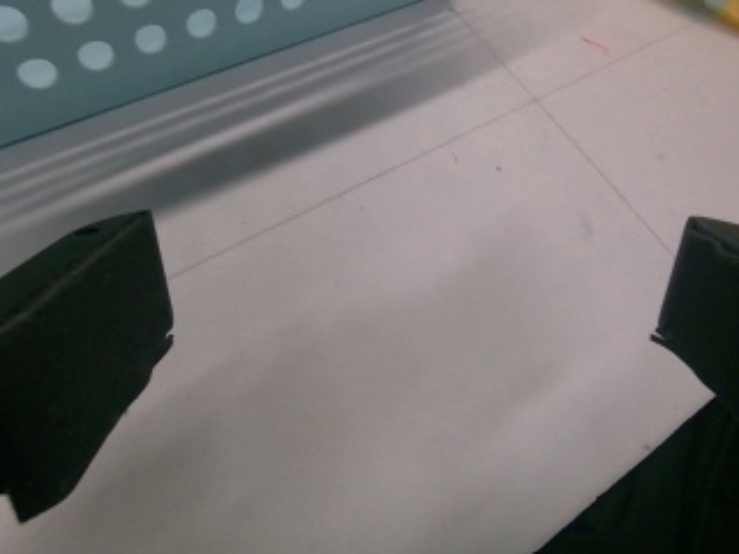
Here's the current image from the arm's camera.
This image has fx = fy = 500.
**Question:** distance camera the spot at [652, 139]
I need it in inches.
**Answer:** about 7.0 inches

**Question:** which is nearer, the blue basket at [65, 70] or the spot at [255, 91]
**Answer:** the blue basket at [65, 70]

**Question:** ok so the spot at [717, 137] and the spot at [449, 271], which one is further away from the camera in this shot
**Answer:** the spot at [717, 137]

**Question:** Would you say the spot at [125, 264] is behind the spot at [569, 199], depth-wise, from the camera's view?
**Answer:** no

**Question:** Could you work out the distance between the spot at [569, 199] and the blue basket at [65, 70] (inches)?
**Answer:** about 5.9 inches

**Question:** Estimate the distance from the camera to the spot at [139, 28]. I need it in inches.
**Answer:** about 5.3 inches

